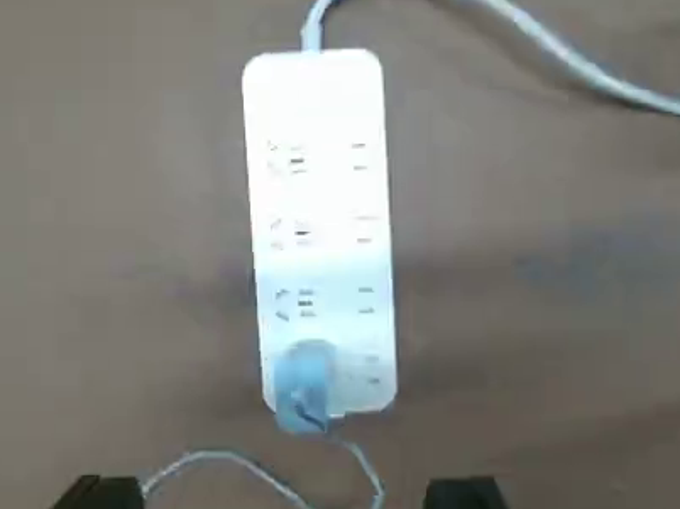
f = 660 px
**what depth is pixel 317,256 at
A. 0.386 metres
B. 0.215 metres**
A

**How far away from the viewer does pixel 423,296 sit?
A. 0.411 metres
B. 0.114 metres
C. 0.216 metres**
A

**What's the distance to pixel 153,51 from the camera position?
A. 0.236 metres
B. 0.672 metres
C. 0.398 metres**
C

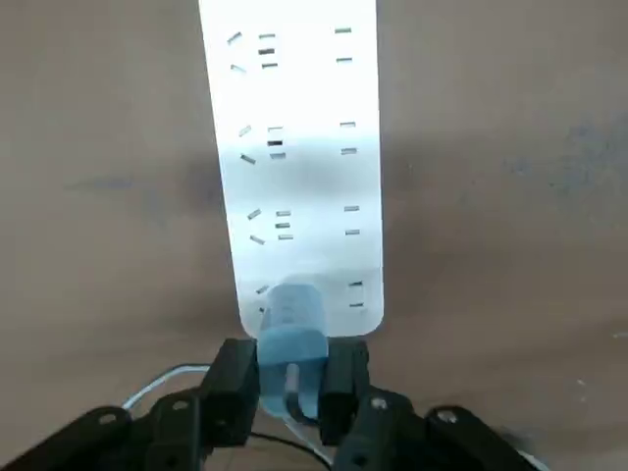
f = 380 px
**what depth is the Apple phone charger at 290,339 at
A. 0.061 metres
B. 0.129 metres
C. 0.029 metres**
B

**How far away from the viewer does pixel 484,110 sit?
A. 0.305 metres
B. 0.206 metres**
B

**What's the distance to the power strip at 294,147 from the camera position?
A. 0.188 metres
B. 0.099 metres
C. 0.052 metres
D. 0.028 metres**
A

